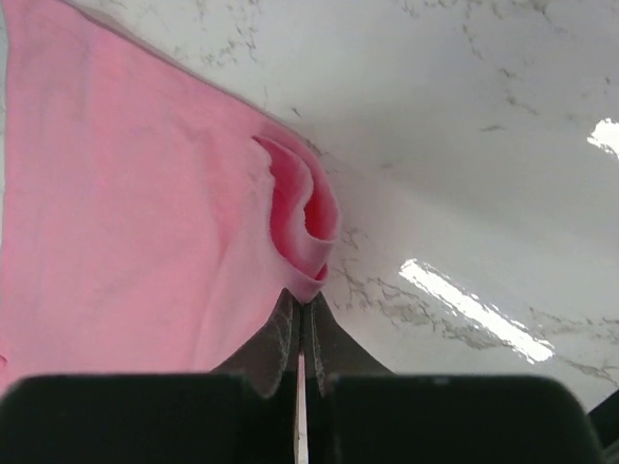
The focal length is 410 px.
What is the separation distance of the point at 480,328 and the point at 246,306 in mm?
128

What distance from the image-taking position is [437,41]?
17.0 centimetres

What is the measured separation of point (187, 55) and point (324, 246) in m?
0.143

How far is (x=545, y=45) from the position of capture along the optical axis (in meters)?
0.153

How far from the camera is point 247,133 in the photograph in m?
0.222

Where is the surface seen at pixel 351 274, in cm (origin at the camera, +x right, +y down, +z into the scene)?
(2.2, 2.3, 21.9)

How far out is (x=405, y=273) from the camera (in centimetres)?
20.4

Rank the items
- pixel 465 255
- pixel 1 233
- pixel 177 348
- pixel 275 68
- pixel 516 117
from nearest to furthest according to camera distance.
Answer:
pixel 516 117 < pixel 465 255 < pixel 275 68 < pixel 177 348 < pixel 1 233

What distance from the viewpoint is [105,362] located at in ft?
1.169

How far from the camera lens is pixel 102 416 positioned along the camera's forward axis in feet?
0.104

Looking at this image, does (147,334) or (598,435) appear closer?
(598,435)

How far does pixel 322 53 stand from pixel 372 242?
0.094 metres

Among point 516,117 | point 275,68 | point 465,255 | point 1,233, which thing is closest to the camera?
point 516,117

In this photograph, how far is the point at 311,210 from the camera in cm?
20.4

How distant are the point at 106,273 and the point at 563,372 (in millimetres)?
307

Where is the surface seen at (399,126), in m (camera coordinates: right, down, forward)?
(0.041, -0.048, 0.186)

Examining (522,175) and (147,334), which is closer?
(522,175)

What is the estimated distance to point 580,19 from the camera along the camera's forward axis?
14.6cm

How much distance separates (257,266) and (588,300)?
157 millimetres

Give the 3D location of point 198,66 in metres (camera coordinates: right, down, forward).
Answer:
(-0.062, -0.092, 0.230)

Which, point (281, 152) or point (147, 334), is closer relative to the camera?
point (281, 152)

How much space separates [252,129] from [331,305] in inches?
4.13

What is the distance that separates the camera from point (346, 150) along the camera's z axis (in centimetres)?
20.1
